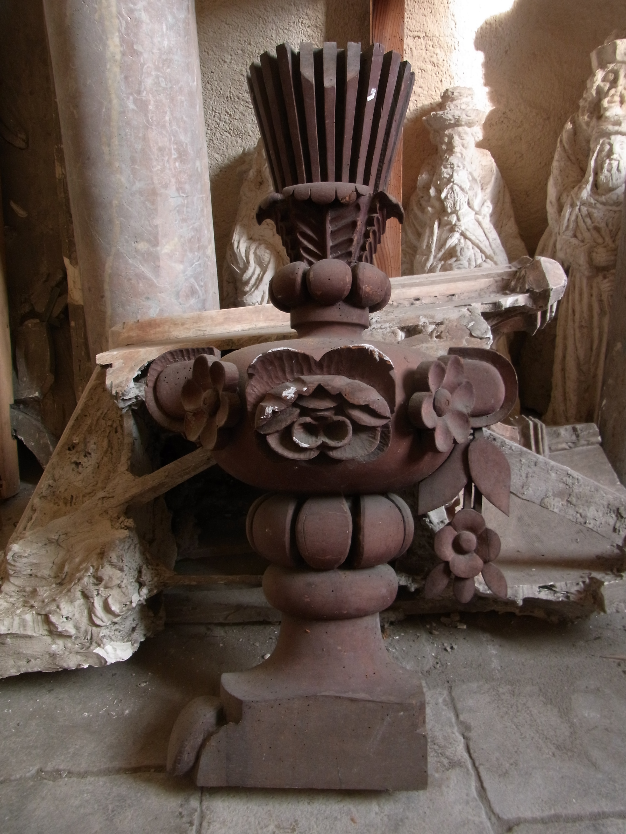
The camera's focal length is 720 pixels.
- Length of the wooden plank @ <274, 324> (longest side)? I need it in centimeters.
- About 93cm.
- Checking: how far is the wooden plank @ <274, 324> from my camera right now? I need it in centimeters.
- About 150cm.
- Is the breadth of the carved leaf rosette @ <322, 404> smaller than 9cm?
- No.
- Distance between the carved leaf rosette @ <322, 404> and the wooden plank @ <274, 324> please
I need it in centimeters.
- About 62cm.
